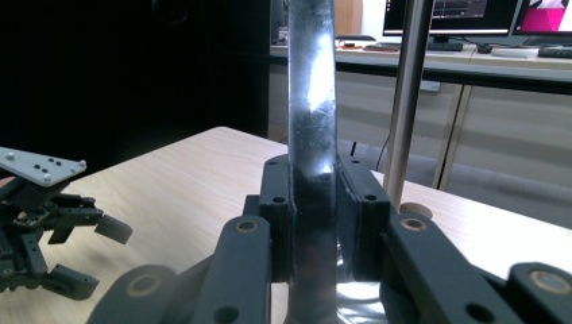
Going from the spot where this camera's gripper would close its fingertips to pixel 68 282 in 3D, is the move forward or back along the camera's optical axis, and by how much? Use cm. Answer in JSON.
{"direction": "forward", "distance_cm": 15.1}

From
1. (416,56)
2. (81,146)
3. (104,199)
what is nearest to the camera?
(416,56)

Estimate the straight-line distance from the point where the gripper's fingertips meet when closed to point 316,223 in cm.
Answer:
3.1

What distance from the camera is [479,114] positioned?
121.8cm

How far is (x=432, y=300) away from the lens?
1.86 inches

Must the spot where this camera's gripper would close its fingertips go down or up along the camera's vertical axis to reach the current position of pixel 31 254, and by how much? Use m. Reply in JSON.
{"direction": "down", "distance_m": 0.074}

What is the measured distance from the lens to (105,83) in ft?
3.76

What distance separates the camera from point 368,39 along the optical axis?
5.994 feet

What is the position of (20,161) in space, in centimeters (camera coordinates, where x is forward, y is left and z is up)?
(25.4, 23.1, 0.0)

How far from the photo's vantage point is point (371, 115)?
1503 millimetres

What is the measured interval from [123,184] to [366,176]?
1.883ft

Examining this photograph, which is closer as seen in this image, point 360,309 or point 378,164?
point 360,309

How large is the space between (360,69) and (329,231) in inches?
44.78

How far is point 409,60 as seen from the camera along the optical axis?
22.0 cm

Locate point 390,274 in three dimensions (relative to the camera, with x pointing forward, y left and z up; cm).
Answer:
(7.0, -2.5, -2.7)

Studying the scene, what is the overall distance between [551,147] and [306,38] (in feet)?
4.76

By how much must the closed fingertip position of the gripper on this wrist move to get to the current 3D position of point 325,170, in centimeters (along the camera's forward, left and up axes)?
(-2.8, -0.3, 0.4)

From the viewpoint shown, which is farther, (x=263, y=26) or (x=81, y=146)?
(x=263, y=26)

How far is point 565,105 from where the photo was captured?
104.9cm

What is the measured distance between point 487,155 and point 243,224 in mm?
1487

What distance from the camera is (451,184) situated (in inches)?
63.47

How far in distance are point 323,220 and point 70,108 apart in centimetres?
129.2

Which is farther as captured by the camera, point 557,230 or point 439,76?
point 439,76

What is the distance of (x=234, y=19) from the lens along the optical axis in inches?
56.63

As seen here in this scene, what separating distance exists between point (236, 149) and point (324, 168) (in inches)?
23.97

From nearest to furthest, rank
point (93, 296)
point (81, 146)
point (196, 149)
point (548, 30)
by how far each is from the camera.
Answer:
1. point (93, 296)
2. point (196, 149)
3. point (81, 146)
4. point (548, 30)

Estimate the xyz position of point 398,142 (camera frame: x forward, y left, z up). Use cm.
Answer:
(24.7, -9.5, 1.6)
